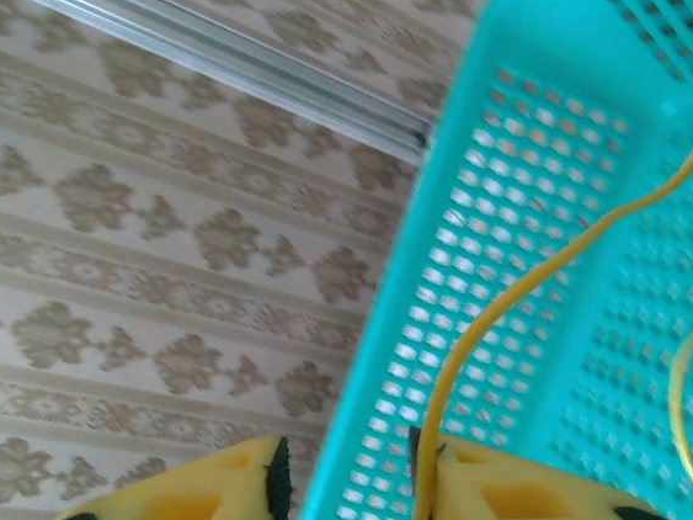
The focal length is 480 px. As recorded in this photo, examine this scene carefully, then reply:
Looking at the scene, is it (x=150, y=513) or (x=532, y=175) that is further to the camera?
(x=532, y=175)

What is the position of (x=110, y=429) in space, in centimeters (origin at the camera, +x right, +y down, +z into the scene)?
(-24.8, 17.8, 49.5)

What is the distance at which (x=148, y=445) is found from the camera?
51.0 centimetres

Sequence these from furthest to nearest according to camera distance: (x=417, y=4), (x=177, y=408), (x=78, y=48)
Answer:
(x=177, y=408) → (x=78, y=48) → (x=417, y=4)

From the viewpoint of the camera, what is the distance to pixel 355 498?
25.8 cm

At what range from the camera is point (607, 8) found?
21.4 cm

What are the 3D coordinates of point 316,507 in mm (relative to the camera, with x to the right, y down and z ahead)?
(-16, 134, 256)

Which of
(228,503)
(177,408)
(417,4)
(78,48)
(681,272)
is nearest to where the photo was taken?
(228,503)

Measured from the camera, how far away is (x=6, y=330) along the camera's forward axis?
456 millimetres

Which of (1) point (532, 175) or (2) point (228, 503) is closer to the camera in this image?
(2) point (228, 503)

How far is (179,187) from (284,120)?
0.14 metres

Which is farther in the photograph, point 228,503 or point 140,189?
point 140,189

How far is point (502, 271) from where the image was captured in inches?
9.92

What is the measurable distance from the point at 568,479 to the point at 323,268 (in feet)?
1.63

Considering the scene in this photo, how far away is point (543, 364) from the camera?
0.26m

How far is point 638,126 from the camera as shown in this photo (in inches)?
9.82

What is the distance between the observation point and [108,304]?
0.49 m

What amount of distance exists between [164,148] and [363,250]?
0.25m

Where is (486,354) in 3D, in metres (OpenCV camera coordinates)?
(0.074, 0.050, 0.254)

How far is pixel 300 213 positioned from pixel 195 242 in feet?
0.39

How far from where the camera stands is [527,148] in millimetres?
245

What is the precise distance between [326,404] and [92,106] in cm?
40.7

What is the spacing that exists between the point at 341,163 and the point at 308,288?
0.15 m
